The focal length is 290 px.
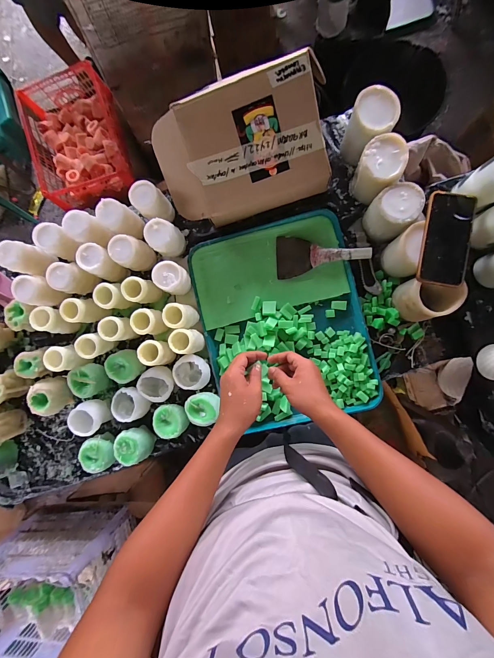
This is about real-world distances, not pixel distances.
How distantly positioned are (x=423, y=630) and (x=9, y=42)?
2.684 m

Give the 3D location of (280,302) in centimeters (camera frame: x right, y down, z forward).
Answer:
(7.4, -5.8, 64.6)

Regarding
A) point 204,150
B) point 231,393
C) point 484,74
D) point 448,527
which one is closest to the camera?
point 448,527

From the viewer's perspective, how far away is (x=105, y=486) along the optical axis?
1123 mm

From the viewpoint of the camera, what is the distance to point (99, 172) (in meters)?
1.067

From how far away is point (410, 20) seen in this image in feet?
4.139

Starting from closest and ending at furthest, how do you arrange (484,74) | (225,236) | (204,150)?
(204,150) → (225,236) → (484,74)

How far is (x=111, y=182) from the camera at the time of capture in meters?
1.068

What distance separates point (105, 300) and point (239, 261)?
0.294 m

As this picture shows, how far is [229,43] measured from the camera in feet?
3.555

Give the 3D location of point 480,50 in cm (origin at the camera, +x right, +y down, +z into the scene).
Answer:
(97.0, -115.8, 120.4)

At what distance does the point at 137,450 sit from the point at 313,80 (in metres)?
0.782

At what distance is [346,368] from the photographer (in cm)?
61.4

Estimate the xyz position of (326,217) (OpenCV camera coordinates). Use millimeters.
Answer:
(173, -242, 626)

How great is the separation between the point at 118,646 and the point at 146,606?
37 mm

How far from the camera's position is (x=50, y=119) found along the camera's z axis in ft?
3.658

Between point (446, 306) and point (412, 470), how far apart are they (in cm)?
29.9

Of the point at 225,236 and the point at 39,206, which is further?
the point at 39,206

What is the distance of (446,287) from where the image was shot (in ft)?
1.674

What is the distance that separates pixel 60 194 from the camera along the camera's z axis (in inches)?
43.06

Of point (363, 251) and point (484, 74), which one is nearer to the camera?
point (363, 251)

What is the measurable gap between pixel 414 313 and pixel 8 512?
1.740 meters

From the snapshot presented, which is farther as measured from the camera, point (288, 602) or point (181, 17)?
point (181, 17)
